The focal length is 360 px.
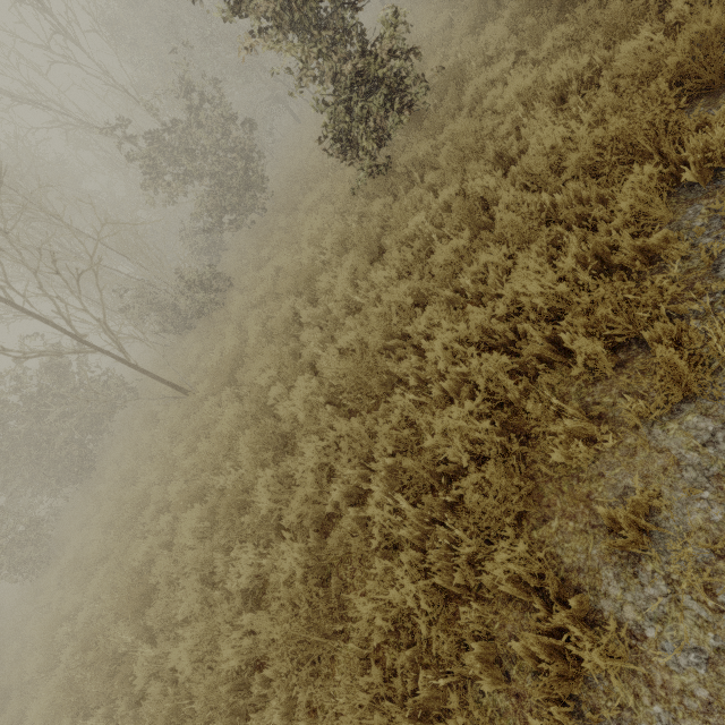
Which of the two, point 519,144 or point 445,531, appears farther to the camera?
point 519,144

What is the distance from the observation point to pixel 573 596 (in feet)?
7.93

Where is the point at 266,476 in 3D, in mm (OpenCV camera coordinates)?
(-1377, 1638, 5215)

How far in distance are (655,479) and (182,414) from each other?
10665 millimetres

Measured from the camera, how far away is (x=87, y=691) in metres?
6.50

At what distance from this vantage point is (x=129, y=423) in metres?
14.1

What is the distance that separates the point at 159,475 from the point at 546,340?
9607 mm

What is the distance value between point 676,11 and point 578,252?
3123 mm

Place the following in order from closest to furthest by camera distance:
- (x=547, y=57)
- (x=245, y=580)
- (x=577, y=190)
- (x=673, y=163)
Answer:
(x=673, y=163)
(x=577, y=190)
(x=245, y=580)
(x=547, y=57)

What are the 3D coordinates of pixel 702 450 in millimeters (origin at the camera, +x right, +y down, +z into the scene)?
(2135, 551, 2273)

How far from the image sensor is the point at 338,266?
788 cm

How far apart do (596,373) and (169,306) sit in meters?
16.1

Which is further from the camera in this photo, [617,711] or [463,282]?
[463,282]

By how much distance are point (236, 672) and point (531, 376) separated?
4.69 m

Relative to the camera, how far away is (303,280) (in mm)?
8070

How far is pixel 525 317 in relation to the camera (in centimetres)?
371

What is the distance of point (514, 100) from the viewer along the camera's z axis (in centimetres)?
531

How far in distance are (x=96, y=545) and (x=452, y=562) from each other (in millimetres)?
9958

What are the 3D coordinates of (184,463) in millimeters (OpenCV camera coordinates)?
(-3976, 2259, 8078)

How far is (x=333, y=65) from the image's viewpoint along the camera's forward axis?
6414 millimetres

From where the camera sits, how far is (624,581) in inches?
88.6

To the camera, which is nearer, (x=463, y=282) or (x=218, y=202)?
(x=463, y=282)

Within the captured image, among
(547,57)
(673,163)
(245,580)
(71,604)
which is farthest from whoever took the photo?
(71,604)
